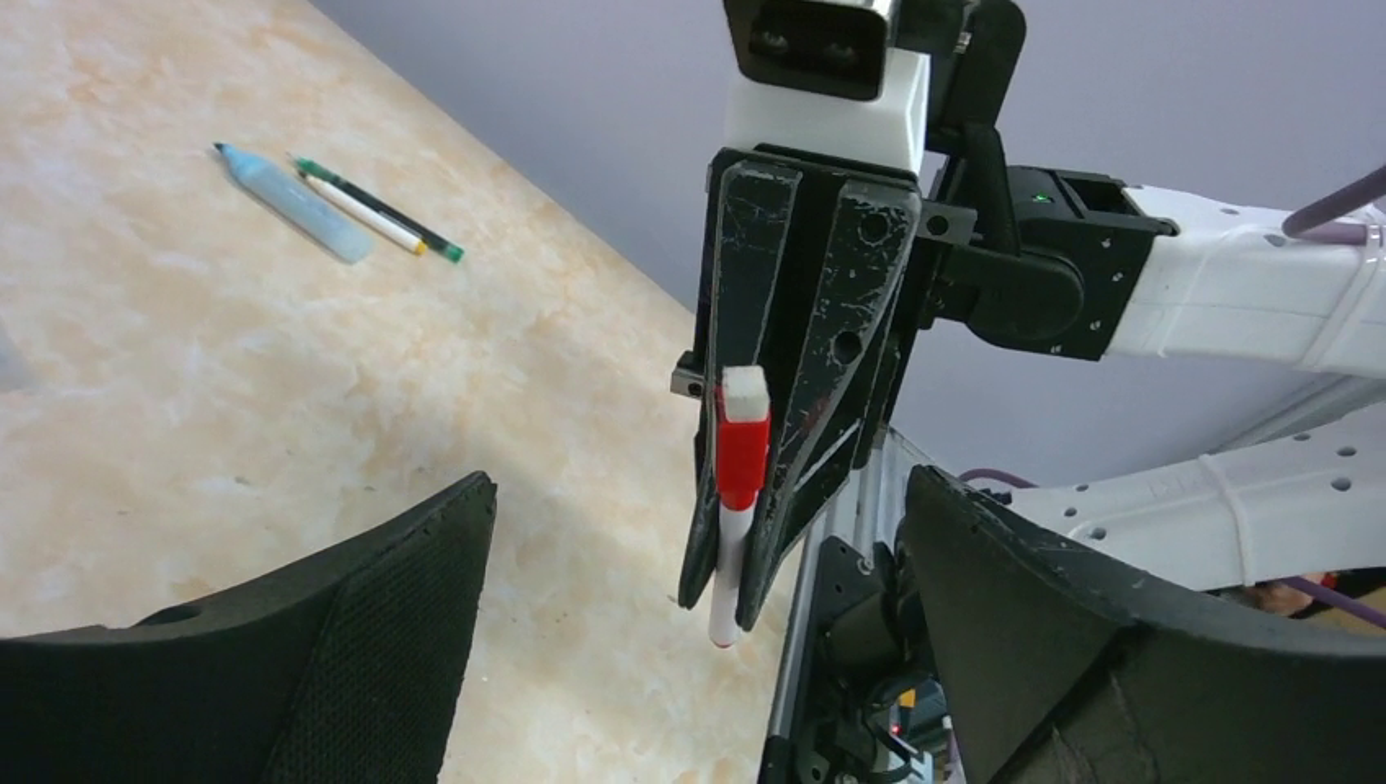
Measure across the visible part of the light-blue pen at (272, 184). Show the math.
Physical size: about 10.5 cm
Endpoints: (217, 144), (367, 253)
Size in the image = sqrt((367 - 217)^2 + (253 - 144)^2) = 185 px
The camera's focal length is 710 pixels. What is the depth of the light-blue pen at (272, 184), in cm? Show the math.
Distance = focal length * physical size / size in the image = 710 * 10.5 / 185 = 40.3 cm
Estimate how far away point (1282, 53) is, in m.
0.50
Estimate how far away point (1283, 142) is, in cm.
52.7
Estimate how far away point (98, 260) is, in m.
0.34
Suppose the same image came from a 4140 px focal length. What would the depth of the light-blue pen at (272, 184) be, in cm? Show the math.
Distance = focal length * physical size / size in the image = 4140 * 10.5 / 185 = 235.0 cm
